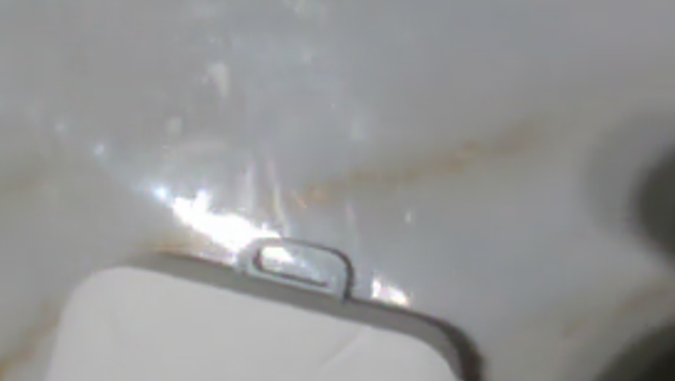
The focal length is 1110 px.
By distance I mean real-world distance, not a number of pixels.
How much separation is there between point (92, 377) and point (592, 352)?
3.79 inches

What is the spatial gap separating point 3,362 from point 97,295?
0.04 m

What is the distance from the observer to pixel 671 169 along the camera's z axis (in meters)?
0.22

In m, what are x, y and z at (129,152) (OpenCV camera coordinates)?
(-0.042, -0.008, 0.230)

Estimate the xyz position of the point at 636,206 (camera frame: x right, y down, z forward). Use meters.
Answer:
(0.059, 0.003, 0.219)

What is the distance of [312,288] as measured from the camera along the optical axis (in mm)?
220

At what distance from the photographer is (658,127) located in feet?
0.72

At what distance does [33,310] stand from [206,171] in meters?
0.05

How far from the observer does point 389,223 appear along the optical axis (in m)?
0.22

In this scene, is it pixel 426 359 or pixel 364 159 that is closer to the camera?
pixel 426 359

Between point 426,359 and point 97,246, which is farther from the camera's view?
point 97,246

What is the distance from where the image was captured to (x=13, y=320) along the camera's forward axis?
0.761 ft

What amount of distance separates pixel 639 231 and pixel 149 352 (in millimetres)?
98

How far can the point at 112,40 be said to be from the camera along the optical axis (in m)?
0.23

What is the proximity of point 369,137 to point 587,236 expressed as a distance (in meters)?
0.05

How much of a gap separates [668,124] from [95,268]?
11.9 centimetres

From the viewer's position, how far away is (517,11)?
22.2 centimetres

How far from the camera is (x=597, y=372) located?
0.721ft

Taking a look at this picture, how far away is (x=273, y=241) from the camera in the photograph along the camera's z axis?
22.6cm

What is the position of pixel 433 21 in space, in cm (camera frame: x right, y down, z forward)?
(1.9, -3.4, 22.4)
